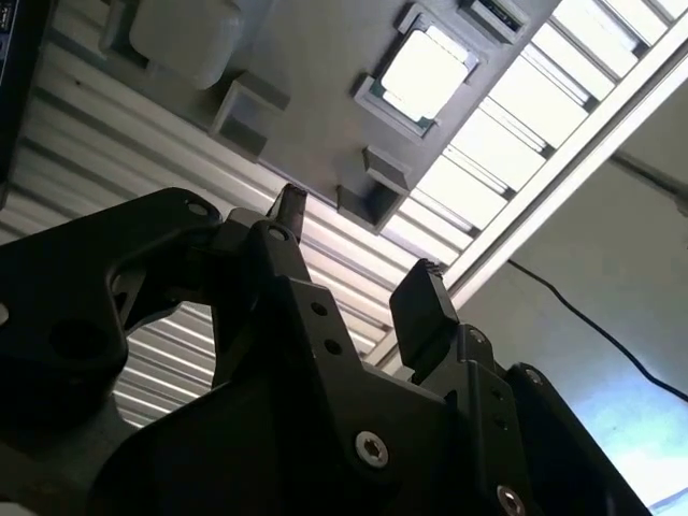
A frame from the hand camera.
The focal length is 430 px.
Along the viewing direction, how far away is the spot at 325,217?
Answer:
33.3 cm
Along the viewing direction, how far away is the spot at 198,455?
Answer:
5.8 cm
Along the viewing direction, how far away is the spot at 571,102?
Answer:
29.0 cm
